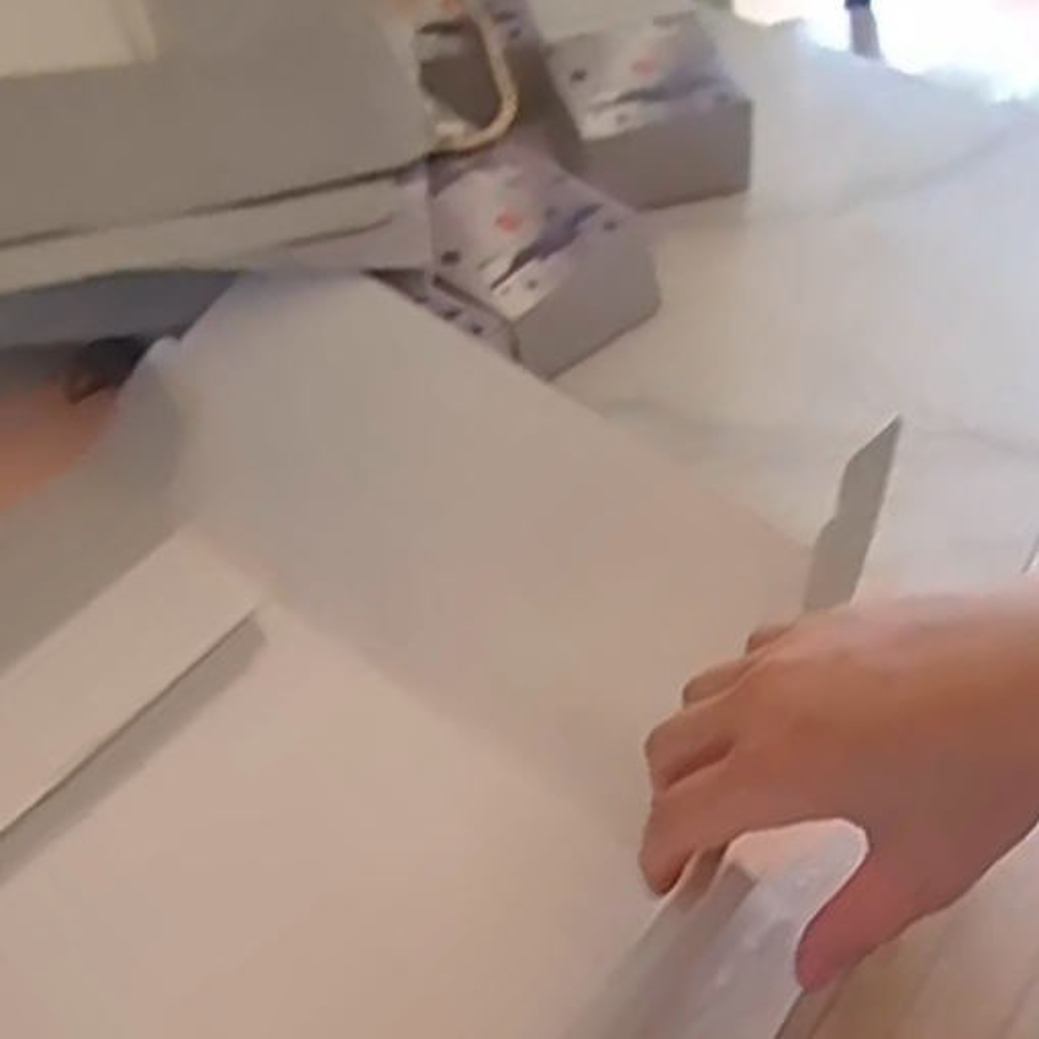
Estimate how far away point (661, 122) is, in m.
0.613
